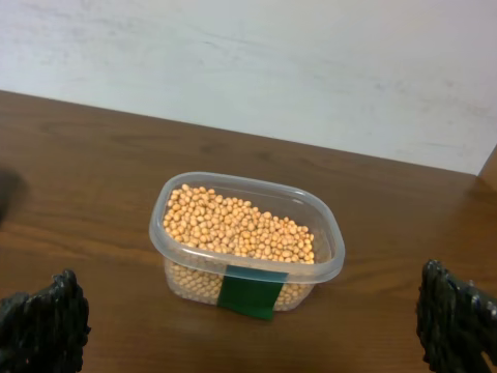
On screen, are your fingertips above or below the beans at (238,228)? Below.
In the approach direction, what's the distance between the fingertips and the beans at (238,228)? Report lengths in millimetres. Around 183 mm.
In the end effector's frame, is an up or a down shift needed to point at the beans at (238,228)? Down.
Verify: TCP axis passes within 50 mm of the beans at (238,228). No.
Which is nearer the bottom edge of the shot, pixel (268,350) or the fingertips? Pixel (268,350).
